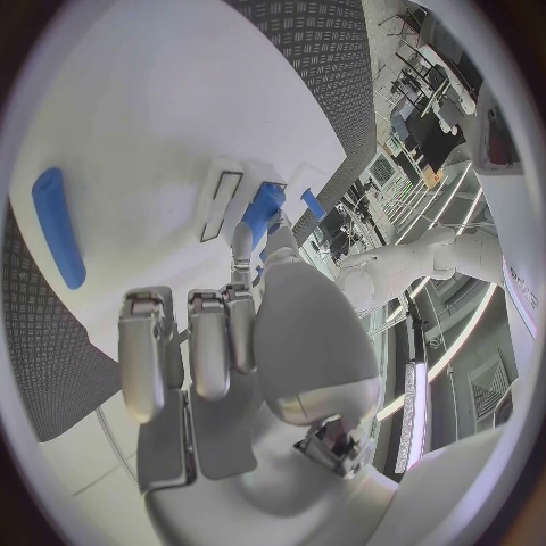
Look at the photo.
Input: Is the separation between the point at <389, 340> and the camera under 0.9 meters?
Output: no
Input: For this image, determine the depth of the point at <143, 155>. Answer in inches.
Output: The point at <143, 155> sits 2.0 inches from the camera.
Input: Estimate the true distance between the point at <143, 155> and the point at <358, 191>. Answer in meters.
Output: The point at <143, 155> and the point at <358, 191> sit about 0.813 meters from each other.
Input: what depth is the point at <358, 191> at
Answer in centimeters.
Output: From the lens, the point at <358, 191> is about 62.9 centimeters away.
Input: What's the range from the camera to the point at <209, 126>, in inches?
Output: Relative to the camera, the point at <209, 126> sits at a depth of 2.6 inches.
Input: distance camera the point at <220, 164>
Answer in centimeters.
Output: Measured from the camera, the point at <220, 164> is 8.7 centimeters away.
